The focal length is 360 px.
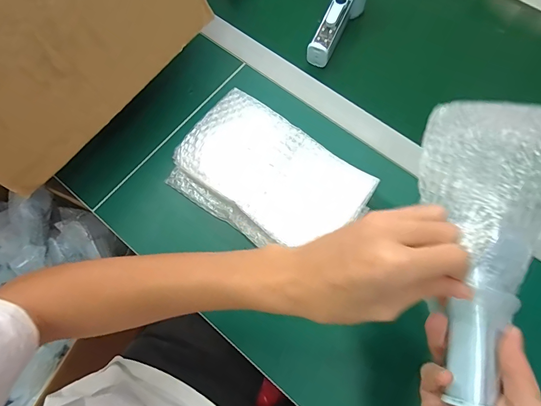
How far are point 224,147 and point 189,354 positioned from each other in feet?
0.908

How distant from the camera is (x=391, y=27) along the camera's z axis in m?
0.709

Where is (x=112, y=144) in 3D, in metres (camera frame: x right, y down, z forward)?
(-0.207, -0.076, 0.464)

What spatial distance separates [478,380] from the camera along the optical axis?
0.251 metres

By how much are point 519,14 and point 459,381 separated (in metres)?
0.682

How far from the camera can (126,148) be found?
0.469 meters

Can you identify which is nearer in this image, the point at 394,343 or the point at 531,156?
the point at 531,156

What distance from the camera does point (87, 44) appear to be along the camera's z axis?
1.217 feet

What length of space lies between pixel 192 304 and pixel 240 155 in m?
0.196

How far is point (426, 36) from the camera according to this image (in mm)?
714

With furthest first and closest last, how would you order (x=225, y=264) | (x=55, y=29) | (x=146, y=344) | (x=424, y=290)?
(x=146, y=344), (x=55, y=29), (x=225, y=264), (x=424, y=290)

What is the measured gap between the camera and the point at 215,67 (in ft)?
1.637

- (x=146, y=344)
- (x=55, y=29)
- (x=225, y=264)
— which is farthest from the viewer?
(x=146, y=344)

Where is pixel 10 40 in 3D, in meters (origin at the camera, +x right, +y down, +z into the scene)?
(-0.239, -0.149, 0.323)

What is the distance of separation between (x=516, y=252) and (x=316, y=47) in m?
0.354

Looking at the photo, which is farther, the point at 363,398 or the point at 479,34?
the point at 479,34

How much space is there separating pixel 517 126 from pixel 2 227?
90.9 centimetres

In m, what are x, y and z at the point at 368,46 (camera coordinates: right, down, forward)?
(0.199, -0.319, 0.733)

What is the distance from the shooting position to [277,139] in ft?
1.396

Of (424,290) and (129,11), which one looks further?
(129,11)

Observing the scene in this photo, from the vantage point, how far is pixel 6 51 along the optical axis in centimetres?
32.3

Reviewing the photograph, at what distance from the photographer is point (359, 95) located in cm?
80.2

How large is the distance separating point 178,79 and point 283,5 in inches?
12.29
